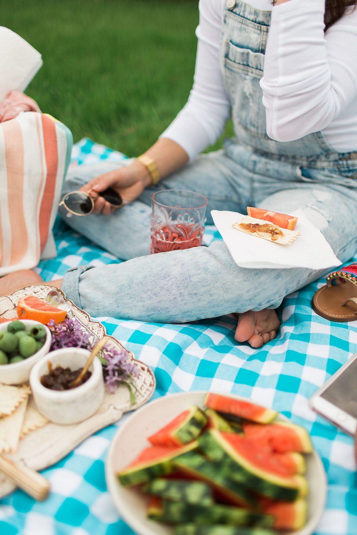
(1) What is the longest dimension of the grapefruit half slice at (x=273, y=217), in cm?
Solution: Approx. 7.3cm
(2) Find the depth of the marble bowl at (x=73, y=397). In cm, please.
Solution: Approx. 71.7cm
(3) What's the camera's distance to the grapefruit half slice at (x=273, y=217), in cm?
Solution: Approx. 91.6cm
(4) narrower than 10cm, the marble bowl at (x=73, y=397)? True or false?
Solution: True
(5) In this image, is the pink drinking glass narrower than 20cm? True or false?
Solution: True
